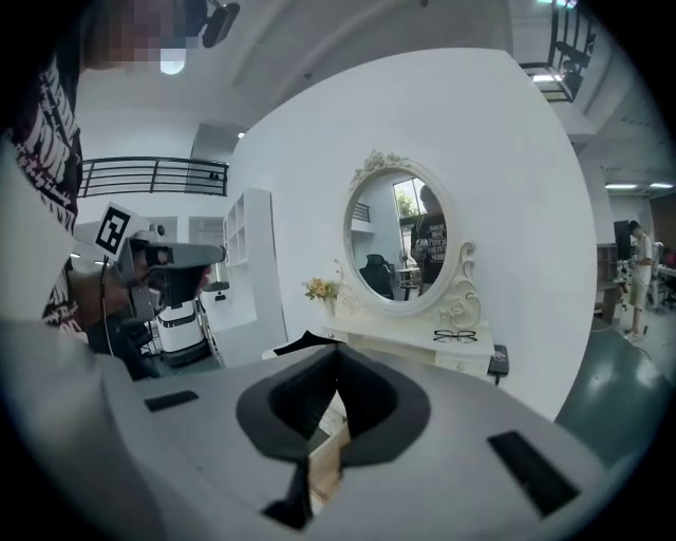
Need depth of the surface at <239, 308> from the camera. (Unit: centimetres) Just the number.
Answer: 162
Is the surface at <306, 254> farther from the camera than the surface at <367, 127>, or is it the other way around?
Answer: surface at <306, 254>
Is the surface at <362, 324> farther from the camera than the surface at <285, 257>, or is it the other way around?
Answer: surface at <285, 257>
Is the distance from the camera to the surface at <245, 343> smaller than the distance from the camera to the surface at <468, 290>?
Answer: no
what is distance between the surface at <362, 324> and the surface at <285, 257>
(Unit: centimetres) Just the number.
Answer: 78
